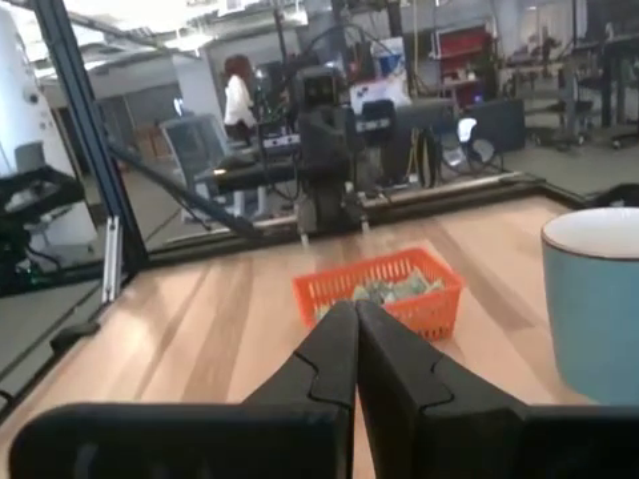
**Is the point at x=265, y=313 more distant from the camera than 100 cm? Write 1 for yes and 0 for no.**
0

**From this vantage point, how far off is the point at x=21, y=425? Round it. Tell me briefly.**
40 cm.

**The point at x=211, y=398 or the point at x=96, y=341: which one is nearer the camera? Tell me briefly.**
I'd say the point at x=211, y=398.

**Tell me the distance from the viewpoint to the point at x=479, y=48. Round it. Tell me briefly.**
Maybe 391 cm.

**Estimate how far from the lens the point at x=300, y=422 is. Round it. Tell me briefly.**
About 4 cm.

**distance from camera to the point at x=196, y=139? Round it. Tell me briefly.**
270 cm from the camera.

**Roughly how far is the point at x=211, y=398 from the point at x=479, y=48 in the actual scene? Round it. Tell me briefly.**
Best guess: 427 cm.

